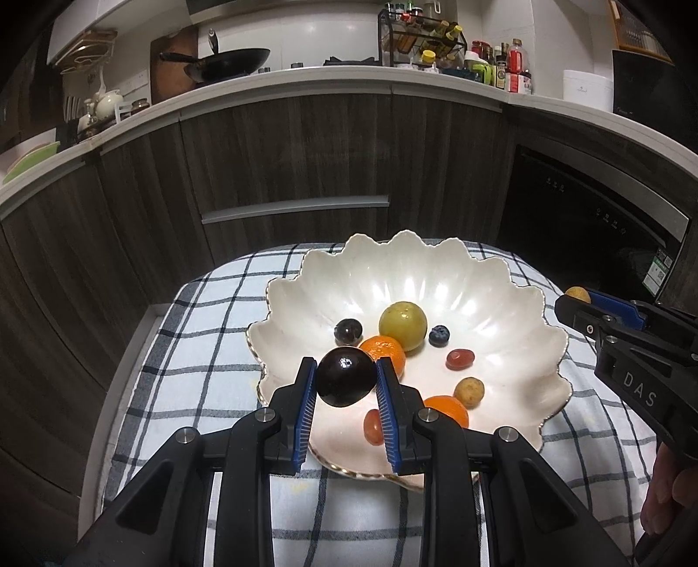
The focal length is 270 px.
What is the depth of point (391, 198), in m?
0.75
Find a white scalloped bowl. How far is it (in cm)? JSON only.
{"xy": [493, 317], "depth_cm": 26.2}
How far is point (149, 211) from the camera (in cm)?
66.8
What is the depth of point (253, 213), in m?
0.73
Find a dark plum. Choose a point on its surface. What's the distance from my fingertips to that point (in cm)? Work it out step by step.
Where the fingertips would meet: at (345, 366), depth ~ 13.1 cm
Dark plum: at (347, 373), depth ~ 10.7 cm
Ahead = object depth - fingertip depth = 10.7 - 13.1 = -2.4 cm
Right of the fingertips ~ 0.1 cm
Down from the fingertips ~ -0.3 cm
Total distance = sqrt(ahead**2 + right**2 + down**2) = sqrt((-2.4)**2 + 0.1**2 + (-0.3)**2) = 2.4 cm
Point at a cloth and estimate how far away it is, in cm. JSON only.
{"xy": [200, 374], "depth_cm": 23.9}
